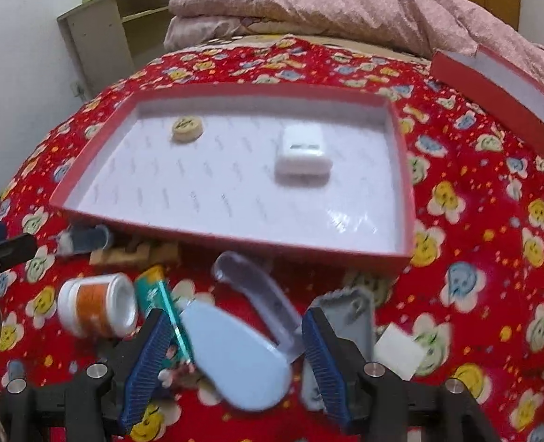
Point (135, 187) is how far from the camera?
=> approx. 0.235m
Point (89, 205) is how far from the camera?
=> approx. 0.229m
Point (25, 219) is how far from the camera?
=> approx. 0.230m
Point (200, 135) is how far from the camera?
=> approx. 0.270m
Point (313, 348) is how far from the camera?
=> approx. 0.096m
